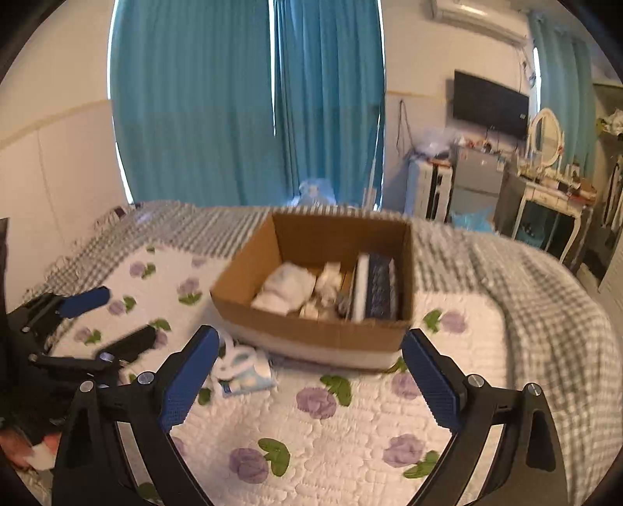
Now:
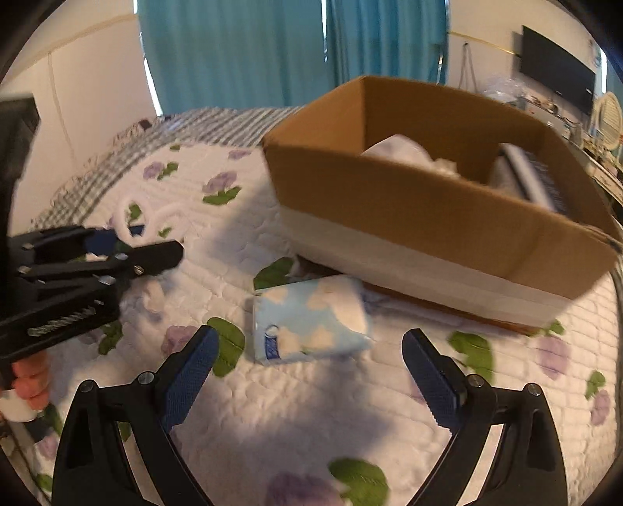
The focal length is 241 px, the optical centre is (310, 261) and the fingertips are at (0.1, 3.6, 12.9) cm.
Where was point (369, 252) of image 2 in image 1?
[266, 339]
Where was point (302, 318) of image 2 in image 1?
[240, 372]
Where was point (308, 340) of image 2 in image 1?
[243, 383]
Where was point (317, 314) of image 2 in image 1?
[247, 370]
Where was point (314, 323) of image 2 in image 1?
[246, 374]
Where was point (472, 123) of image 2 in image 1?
[348, 235]
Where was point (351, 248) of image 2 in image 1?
[259, 338]
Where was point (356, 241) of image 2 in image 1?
[261, 335]
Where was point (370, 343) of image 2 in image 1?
[276, 383]
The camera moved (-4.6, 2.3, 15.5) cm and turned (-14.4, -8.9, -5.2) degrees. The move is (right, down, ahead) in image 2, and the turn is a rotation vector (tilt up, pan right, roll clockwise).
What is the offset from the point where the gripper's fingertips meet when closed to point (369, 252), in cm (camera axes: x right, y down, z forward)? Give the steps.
Match in image 1: (266, 339)
Lens distortion: too large to triangulate
Estimated depth ≈ 13.1 cm
Right of the camera = (x − centre x) × depth ÷ focal length = (369 − 310) × 13.1 ÷ 241 = 3.2 cm
Down from the camera = (y − centre y) × depth ÷ focal length = (252 − 261) × 13.1 ÷ 241 = -0.5 cm
From the fingertips = (right, down, depth) − fingertips = (3.2, -0.5, 13.1) − (0.1, 3.6, 12.9) = (3.1, -4.1, 0.2) cm
Between the fingers? no
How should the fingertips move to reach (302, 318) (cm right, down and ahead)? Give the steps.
Match in image 1: (240, 372)
Lens distortion: too large to triangulate
Estimated depth ≈ 14.3 cm
Right of the camera = (x − centre x) × depth ÷ focal length = (302 − 310) × 14.3 ÷ 241 = -0.5 cm
Down from the camera = (y − centre y) × depth ÷ focal length = (318 − 261) × 14.3 ÷ 241 = 3.4 cm
From the fingertips = (right, down, depth) − fingertips = (-0.5, 3.4, 14.3) − (0.1, 3.6, 12.9) = (-0.6, -0.2, 1.4) cm
Between the fingers? maybe
